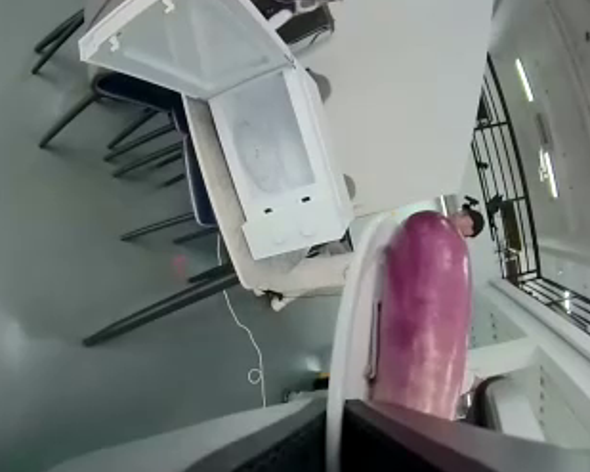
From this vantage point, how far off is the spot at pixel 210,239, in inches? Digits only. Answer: 68.2
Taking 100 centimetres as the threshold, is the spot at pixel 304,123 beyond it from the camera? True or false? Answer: false
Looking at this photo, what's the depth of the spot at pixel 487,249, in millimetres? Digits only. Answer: 4500
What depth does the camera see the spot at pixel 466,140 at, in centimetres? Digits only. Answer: 322.7
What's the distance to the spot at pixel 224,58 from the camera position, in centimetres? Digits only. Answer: 54.5
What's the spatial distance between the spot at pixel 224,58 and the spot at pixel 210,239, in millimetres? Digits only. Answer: 1297
